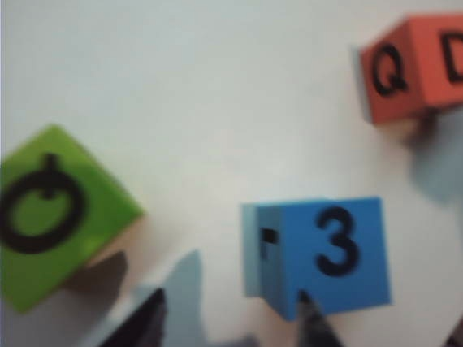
Please report the distance between the lens and the blue block at (322,246).
1. 8.4 centimetres
2. 62.1 centimetres
3. 16.4 centimetres
4. 31.9 centimetres
Answer: 3.
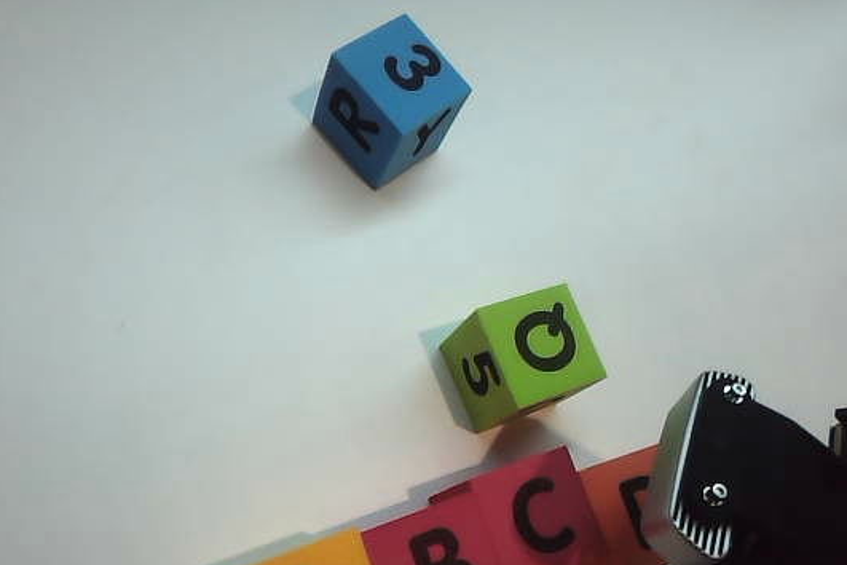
Please report the distance between the lens and the lime-green cube at (520,353).
1. 56.6 centimetres
2. 32.7 centimetres
Answer: 2.
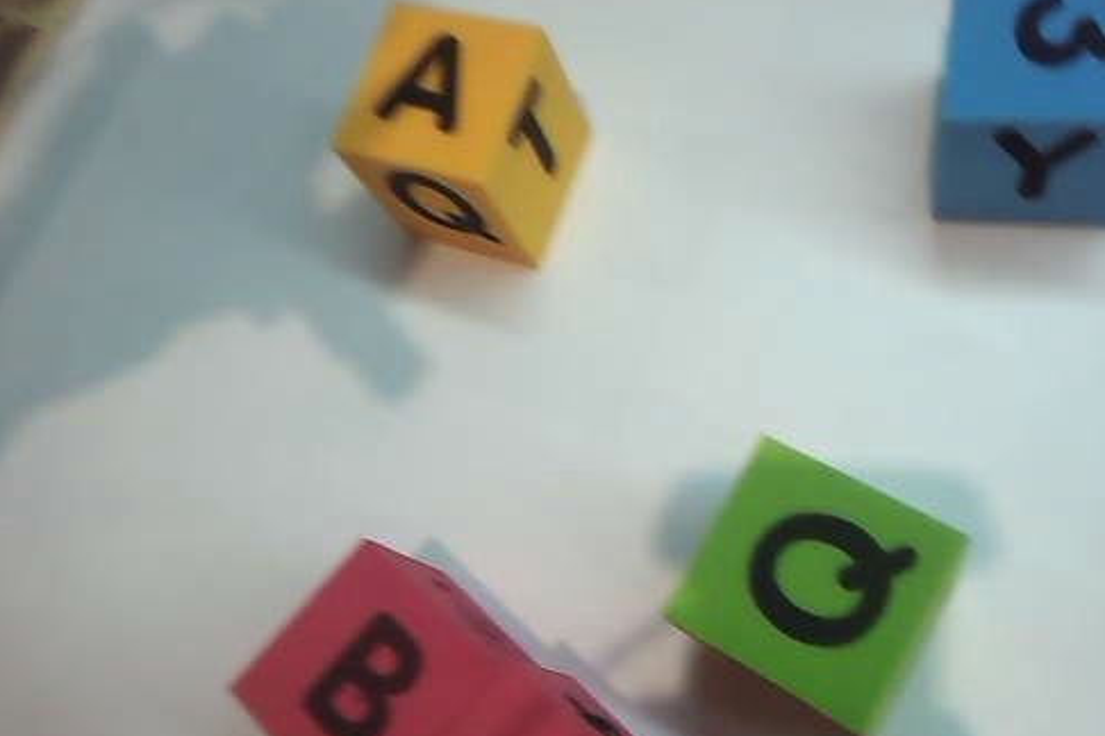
Please report the distance between the lens and the green block at (819,580).
1. 11.7 centimetres
2. 23.1 centimetres
3. 3.0 centimetres
4. 5.9 centimetres
Answer: 2.
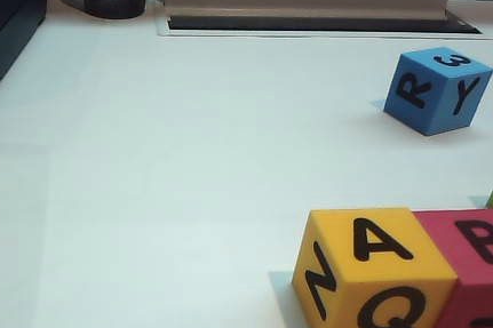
Please report the distance between the lens and the yellow block at (374,280).
1. 21.9 centimetres
2. 14.1 centimetres
Answer: 1.
